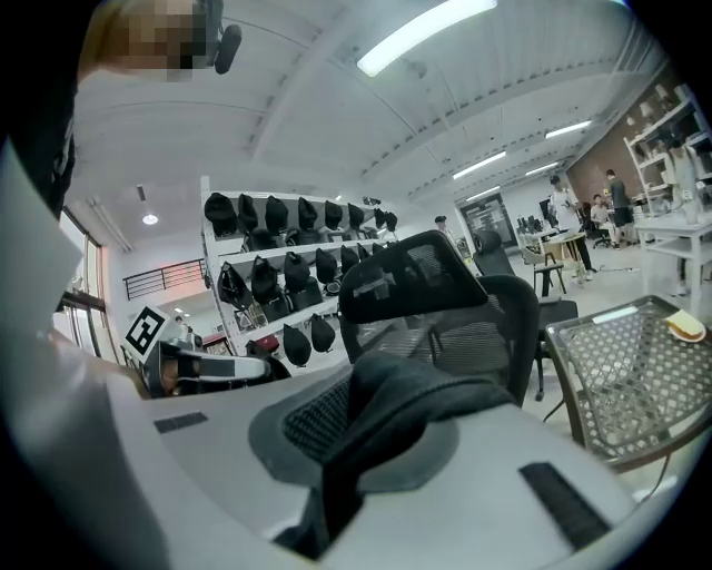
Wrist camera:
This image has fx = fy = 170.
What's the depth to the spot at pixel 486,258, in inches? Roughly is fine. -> Estimated at 42 in.
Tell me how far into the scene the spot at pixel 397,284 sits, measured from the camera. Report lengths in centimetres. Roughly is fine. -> Estimated at 39 cm.
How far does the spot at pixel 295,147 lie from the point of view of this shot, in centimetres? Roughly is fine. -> 173 cm from the camera.
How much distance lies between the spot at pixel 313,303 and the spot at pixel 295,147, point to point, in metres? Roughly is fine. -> About 2.01 m, straight-line.
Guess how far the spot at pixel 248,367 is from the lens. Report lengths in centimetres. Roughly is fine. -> 16 cm, roughly.
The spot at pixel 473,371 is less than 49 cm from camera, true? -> yes
